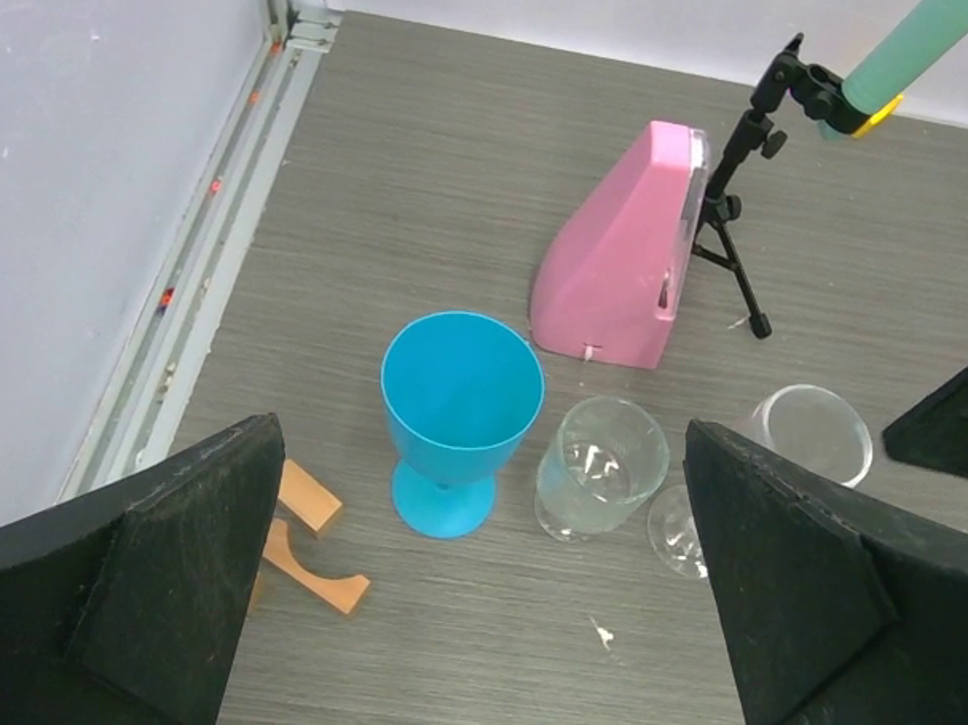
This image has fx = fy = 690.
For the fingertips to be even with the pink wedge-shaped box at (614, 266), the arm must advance 26.9 centimeters.
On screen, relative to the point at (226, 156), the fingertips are lower.
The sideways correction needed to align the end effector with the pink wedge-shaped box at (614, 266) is 8.8 centimeters right.
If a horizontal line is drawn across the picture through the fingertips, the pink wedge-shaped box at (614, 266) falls above it.
